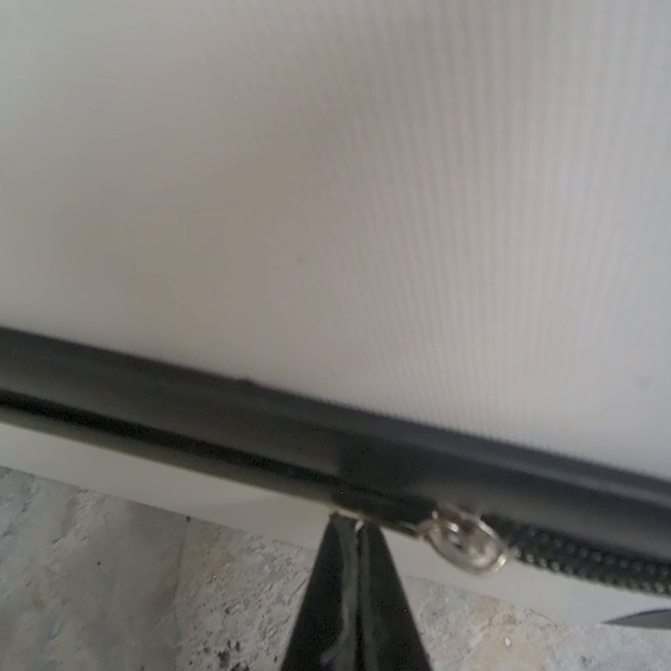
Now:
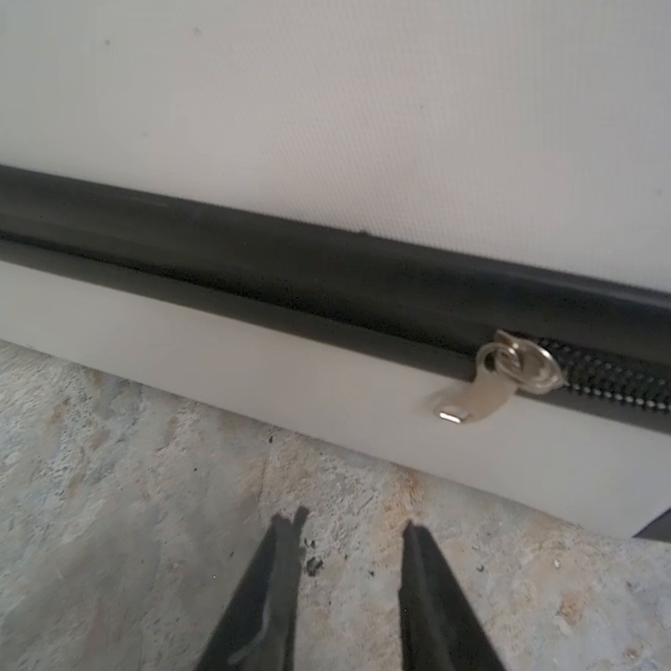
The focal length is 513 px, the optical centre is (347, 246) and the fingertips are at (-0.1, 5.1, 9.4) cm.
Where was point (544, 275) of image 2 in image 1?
[487, 451]
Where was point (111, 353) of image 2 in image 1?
out of view
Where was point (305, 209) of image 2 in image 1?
[165, 350]
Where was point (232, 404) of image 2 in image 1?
[133, 497]
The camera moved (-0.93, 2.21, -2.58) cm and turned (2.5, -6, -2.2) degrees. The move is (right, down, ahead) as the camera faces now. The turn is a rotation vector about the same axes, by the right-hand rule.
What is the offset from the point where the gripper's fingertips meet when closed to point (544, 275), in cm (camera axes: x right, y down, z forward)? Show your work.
Same point in image 1: (487, 451)
Lens distortion: small
Corrected for the turn = (487, 451) rotated by (-2.5, 6, 2.2) degrees = (541, 492)
Parallax in y = 492 - 275 = 217 px
Pixels from centre = 492 - 246 = 246 px
Depth = (focal length * move down - pixels from centre * move ahead) / parallax = (513 * 2.21 - 246 * (-2.58)) / 217 = (1133.73 - (-634.68)) / 217 = 1768.41 / 217 = 8.1 cm
Right of the camera = (x - centre x) * depth / focal length = (544 - 347) * 8.1 / 513 = 3.1 cm
Down from the camera = (y - centre y) * depth / focal length = (275 - 246) * 8.1 / 513 = 0.5 cm
From the fingertips = (right, down, depth) - fingertips = (3.1, 0.5, 8.1) - (-0.1, 5.1, 9.4) = (3.2, -4.6, -1.3) cm
Between the fingers? no
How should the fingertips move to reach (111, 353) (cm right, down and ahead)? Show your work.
Same point in image 1: out of view, so can't triangulate
Depth: about 18.4 cm
Right of the camera: about -8.5 cm
Down from the camera: about 3.5 cm
From the fingertips = (right, down, depth) - fingertips = (-8.5, 3.5, 18.4) - (-0.1, 5.1, 9.4) = (-8.4, -1.6, 9.0) cm
Between the fingers? no
